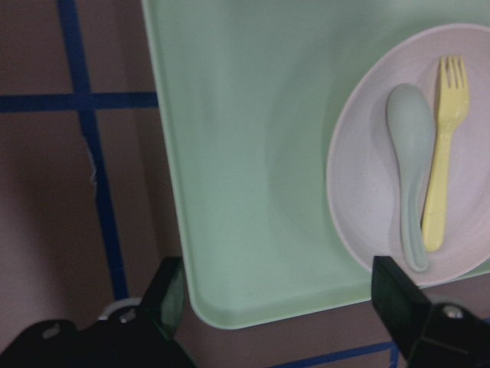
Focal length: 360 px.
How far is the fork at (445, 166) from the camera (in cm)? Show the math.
Real span ≈ 15.5 cm
Edges: (436, 250), (457, 56)
Span in the image = √((457 - 436)² + (250 - 56)²) = 195 px
Distance from the camera = focal length × real span / span in the image = 360 × 15.5 / 195 = 28.6 cm
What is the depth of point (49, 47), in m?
0.205
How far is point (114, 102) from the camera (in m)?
0.221
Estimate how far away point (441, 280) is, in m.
0.308
